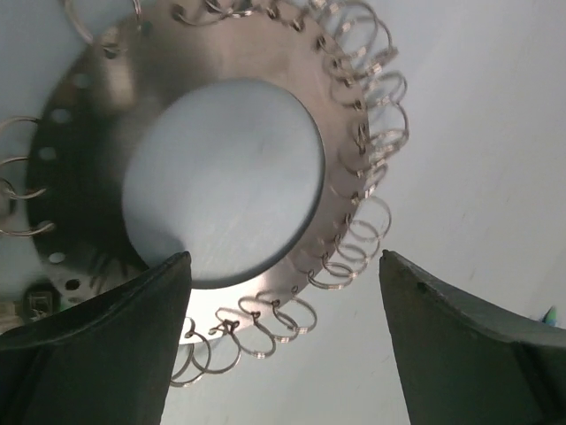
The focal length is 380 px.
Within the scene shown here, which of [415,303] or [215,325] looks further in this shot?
[215,325]

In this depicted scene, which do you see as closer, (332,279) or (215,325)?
(215,325)

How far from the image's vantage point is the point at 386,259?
0.138 meters

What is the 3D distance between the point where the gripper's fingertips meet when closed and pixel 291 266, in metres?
0.034

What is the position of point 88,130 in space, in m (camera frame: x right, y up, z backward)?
(-0.057, 0.024, -0.112)

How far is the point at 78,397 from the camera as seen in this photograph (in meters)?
0.072

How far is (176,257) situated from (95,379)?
0.062m

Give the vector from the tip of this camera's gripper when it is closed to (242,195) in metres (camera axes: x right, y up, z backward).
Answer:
(-0.016, 0.026, -0.002)

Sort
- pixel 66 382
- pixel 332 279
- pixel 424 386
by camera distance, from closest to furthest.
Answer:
1. pixel 66 382
2. pixel 424 386
3. pixel 332 279

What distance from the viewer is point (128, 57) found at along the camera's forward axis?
0.109 meters

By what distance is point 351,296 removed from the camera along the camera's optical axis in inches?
8.65

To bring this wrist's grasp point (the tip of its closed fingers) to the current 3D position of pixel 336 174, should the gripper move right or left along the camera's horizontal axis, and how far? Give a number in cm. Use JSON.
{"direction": "right", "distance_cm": 2.5}

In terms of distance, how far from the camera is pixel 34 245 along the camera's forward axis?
117mm

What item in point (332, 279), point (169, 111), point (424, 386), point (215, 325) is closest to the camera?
point (424, 386)

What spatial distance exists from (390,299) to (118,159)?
0.101m

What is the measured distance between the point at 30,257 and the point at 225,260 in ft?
0.227

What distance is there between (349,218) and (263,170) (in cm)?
6.1

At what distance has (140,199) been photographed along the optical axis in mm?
129

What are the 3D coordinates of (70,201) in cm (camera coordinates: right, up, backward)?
(-6.6, 0.3, -11.7)

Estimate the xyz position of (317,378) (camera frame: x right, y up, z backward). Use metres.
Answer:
(0.022, -0.103, -0.236)

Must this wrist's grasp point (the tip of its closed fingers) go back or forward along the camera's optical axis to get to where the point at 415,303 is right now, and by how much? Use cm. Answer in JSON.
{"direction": "back", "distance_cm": 4.2}

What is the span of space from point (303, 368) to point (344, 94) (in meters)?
0.155

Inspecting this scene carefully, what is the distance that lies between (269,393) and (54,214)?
15.4cm

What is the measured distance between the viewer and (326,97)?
15.5 cm

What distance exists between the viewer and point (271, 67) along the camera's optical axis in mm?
137

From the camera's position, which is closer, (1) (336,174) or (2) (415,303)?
(2) (415,303)

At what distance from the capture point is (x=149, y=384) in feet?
0.355
